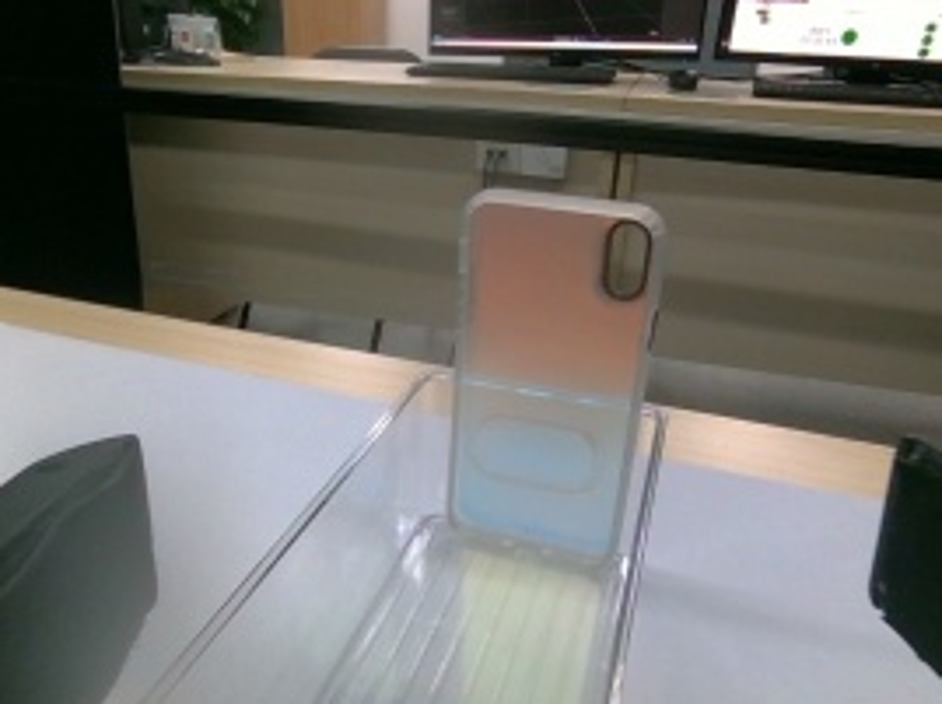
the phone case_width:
2.9 inches
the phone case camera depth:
11.8 inches
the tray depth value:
10.5 inches
